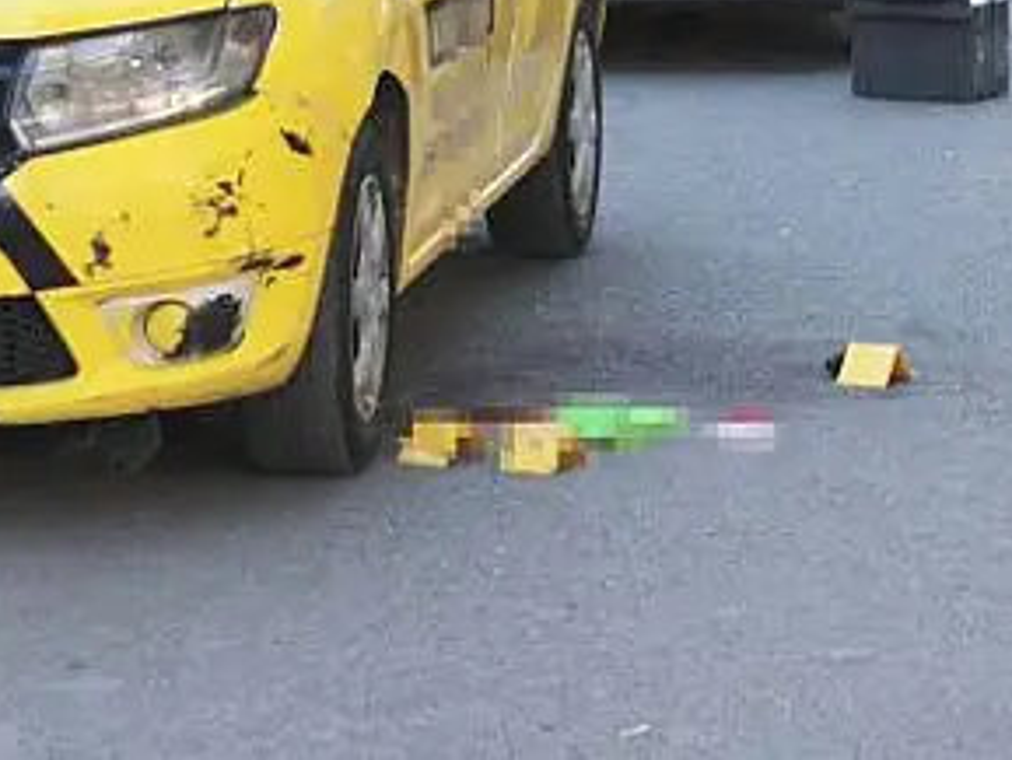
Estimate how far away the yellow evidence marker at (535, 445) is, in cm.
736.3
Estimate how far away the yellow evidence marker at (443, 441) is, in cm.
740.6
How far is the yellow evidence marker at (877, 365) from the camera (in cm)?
821.1
